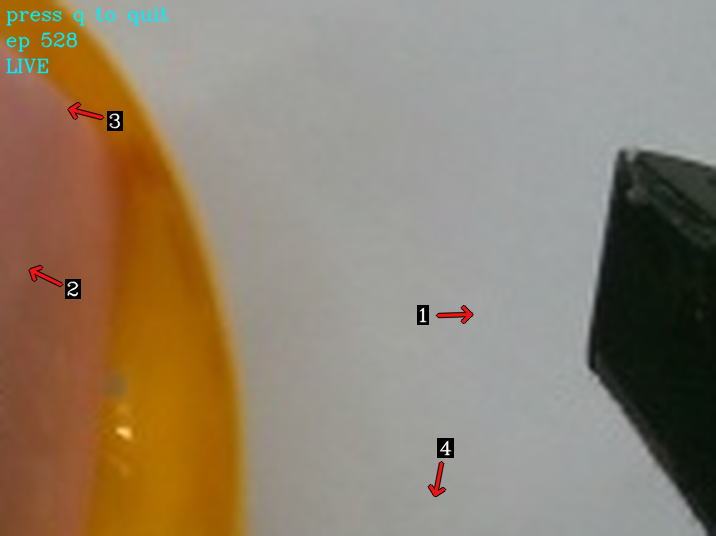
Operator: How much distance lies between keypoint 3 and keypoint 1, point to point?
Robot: Straight line: 0.093 m.
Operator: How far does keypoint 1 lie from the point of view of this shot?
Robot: The camera is 0.218 m from keypoint 1.
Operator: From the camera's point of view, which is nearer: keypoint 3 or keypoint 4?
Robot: Keypoint 3 is in front.
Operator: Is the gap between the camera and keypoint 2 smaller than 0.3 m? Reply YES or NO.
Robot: YES
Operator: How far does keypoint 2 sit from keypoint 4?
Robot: Around 0.093 m, point to point.
